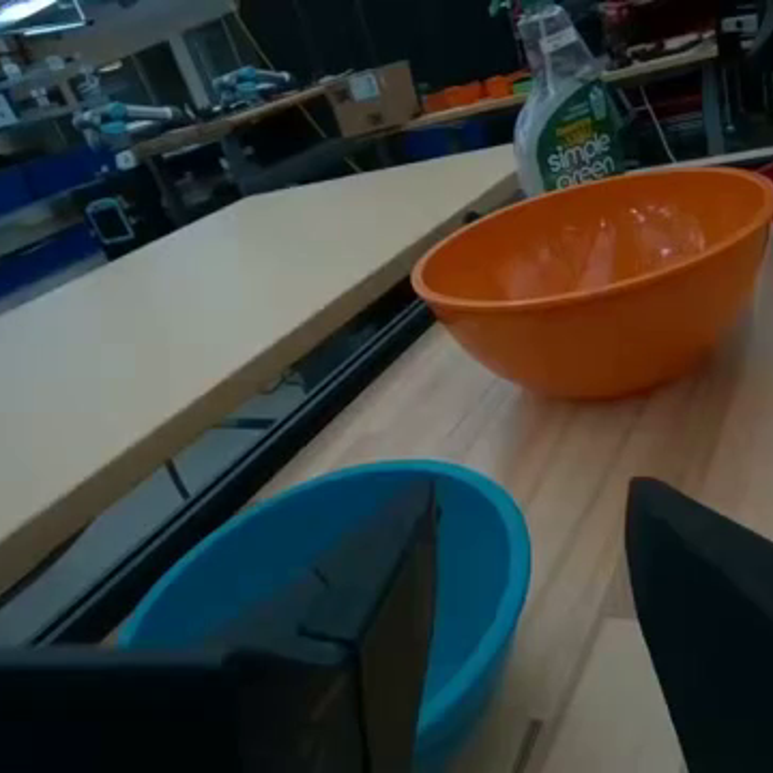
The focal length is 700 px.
**If we only count the gripper's forward direction, how far is the blue bowl @ (471,563) from the fingertips, in m? Round it. Tell me briefly.**
Around 0.14 m to go.

**right shift needed to reach the blue bowl @ (471,563)?**
no

**Based on the wrist camera, what up or down move of the end effector aligns it with the blue bowl @ (471,563), in m? Round it. Tell me briefly.**
Should be 0.10 m down.

